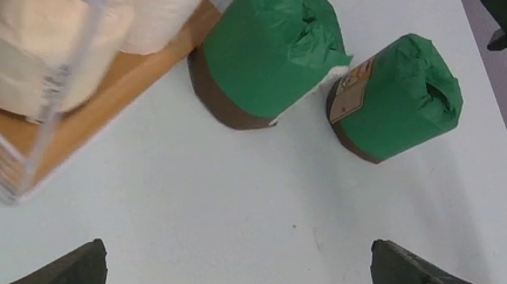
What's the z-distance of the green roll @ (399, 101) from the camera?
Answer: 18.6 in
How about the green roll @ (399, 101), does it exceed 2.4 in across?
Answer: yep
